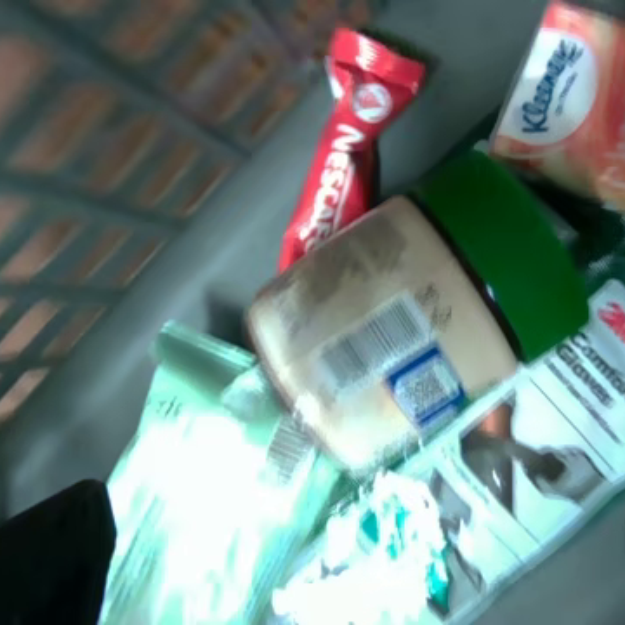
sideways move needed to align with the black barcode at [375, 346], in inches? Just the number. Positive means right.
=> 0.1
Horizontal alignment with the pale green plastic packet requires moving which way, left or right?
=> left
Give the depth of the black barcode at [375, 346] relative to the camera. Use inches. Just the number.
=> 5.8
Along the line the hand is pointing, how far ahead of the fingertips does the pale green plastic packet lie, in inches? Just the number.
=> 3.1
